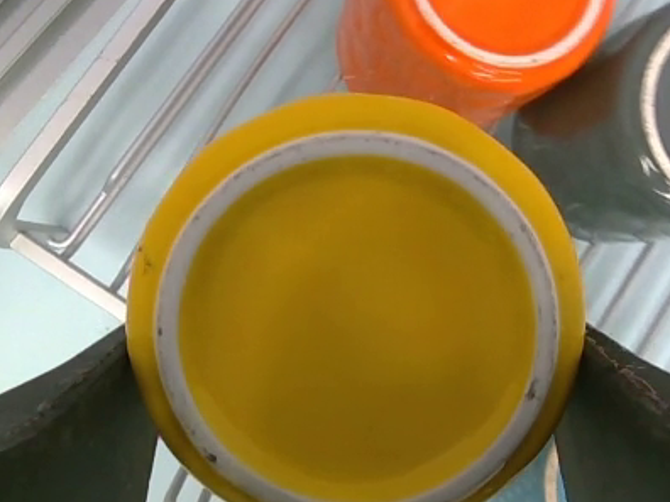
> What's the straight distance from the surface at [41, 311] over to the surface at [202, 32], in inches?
The surface at [41, 311] and the surface at [202, 32] are 6.0 in apart.
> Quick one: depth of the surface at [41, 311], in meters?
Seen from the camera, the surface at [41, 311] lies at a depth of 0.313 m.
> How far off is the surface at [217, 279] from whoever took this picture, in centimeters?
The camera sees the surface at [217, 279] at a depth of 11.9 cm.
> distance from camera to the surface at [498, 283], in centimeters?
From the viewpoint of this photo, the surface at [498, 283] is 11.8 cm away.
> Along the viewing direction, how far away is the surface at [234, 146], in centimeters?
The distance between the lens and the surface at [234, 146] is 11.4 cm.
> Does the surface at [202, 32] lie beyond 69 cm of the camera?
no
